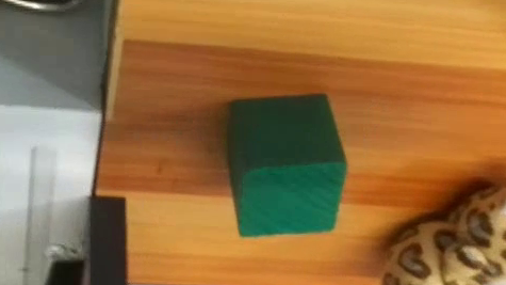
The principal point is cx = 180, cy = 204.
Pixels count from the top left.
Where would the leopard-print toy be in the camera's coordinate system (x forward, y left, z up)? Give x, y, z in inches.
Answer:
(10.1, -3.2, -1.0)
